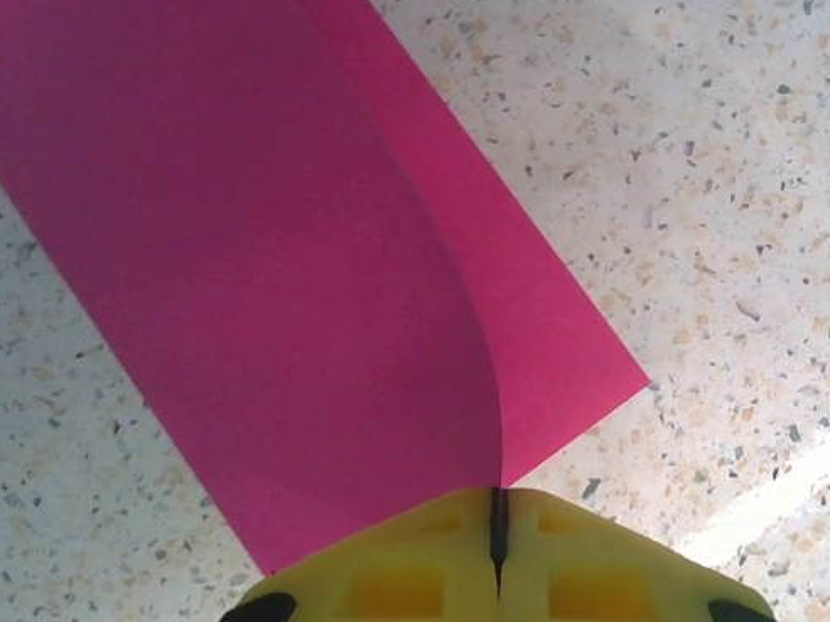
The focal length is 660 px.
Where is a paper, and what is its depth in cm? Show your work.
Pixel: (341, 314)
Opposite edges: (77, 294), (412, 63)
Size in pixels = √((412 - 77)² + (294 - 63)²) = 407 px
Actual size ≈ 9.6 cm
Depth = focal length × actual size / size in pixels = 660 × 9.6 / 407 = 15.6 cm
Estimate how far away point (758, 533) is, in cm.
15.1
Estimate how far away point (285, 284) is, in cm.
15.2
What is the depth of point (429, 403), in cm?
15.0
